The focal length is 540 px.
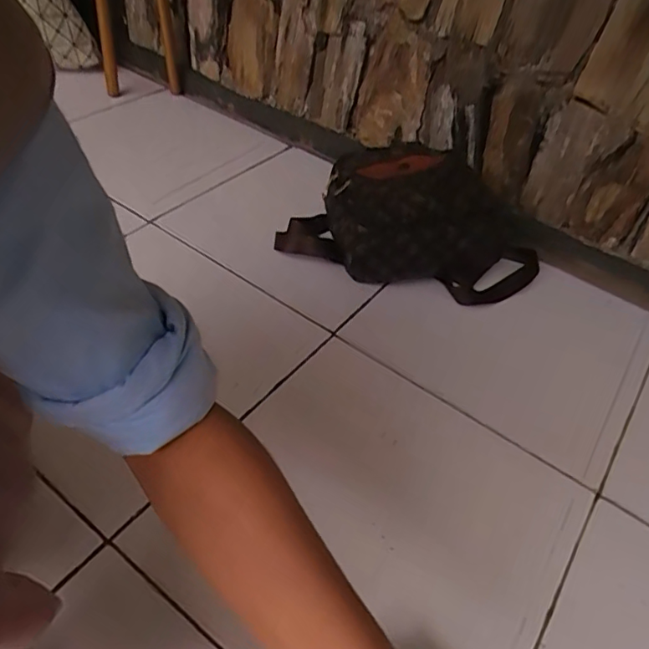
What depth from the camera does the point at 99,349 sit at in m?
0.243

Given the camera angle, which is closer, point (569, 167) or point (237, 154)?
point (569, 167)

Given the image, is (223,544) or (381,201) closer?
(223,544)

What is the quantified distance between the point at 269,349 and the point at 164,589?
389 mm

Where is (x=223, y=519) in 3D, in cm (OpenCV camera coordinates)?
(-4.7, 9.2, 25.4)

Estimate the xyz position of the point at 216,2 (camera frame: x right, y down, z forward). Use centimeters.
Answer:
(-21.1, -62.7, 105.3)

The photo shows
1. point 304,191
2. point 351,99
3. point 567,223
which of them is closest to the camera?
point 567,223

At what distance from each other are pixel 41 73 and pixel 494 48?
79.3cm

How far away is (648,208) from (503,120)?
258mm

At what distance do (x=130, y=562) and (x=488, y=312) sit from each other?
1.987ft

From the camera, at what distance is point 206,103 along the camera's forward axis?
46.31 inches

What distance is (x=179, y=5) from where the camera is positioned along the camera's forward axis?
109.7 centimetres

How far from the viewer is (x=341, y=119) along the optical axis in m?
1.034

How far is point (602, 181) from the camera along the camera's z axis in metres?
0.830

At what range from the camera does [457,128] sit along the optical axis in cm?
91.3

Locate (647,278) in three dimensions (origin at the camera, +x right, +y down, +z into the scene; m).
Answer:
(0.518, -0.073, 0.866)

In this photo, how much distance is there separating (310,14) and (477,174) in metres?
0.414

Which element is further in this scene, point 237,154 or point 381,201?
point 237,154

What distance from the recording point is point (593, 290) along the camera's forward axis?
3.002 feet

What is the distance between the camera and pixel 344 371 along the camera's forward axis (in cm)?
76.9

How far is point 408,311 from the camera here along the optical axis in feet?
2.720

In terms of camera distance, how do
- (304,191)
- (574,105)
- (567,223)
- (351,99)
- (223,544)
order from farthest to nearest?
(304,191) > (351,99) > (567,223) > (574,105) > (223,544)

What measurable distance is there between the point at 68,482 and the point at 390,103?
0.782 metres
